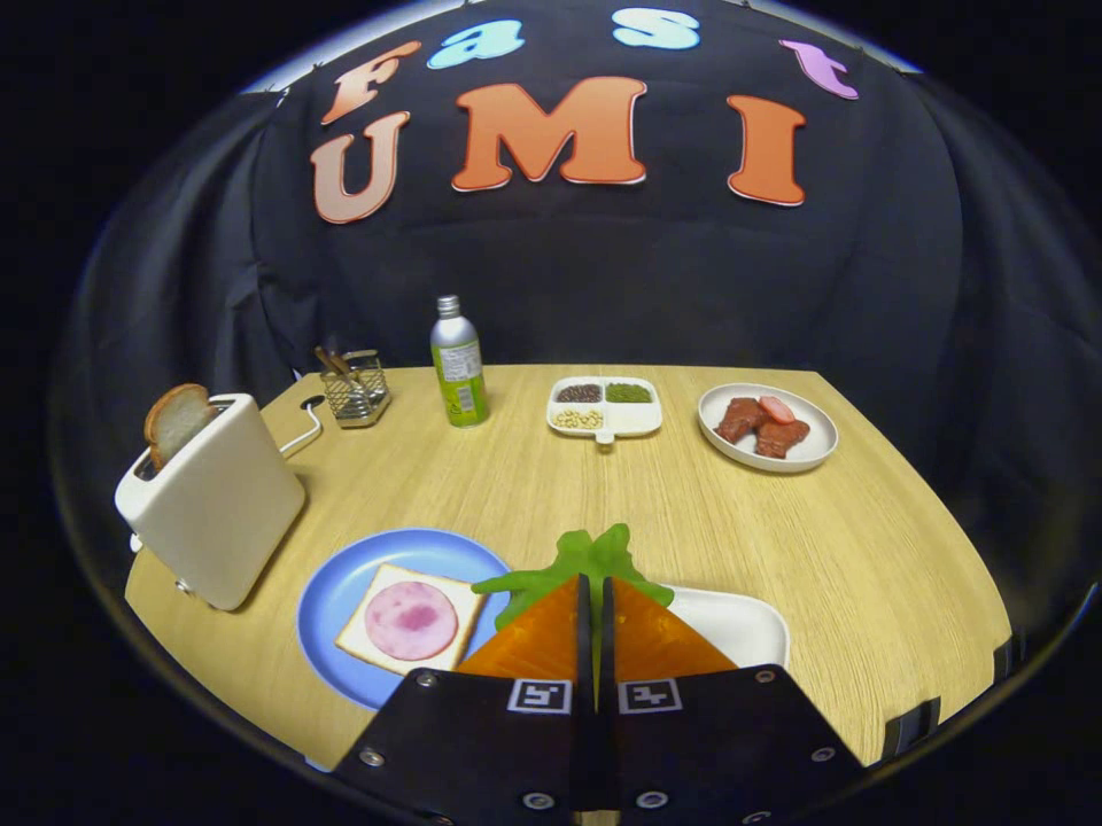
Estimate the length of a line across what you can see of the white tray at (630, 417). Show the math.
Actual size: about 15.8 cm
Edge pixels: (546, 410), (661, 410)
Apparent size = 661 - 546 = 115 px
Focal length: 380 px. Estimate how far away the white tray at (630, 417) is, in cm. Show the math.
Depth = focal length * actual size / apparent size = 380 * 15.8 / 115 = 52.2 cm
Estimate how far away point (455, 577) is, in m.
0.270
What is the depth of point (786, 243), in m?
0.558
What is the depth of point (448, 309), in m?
0.417
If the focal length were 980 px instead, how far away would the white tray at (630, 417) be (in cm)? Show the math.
Depth = focal length * actual size / apparent size = 980 * 15.8 / 115 = 134.6 cm
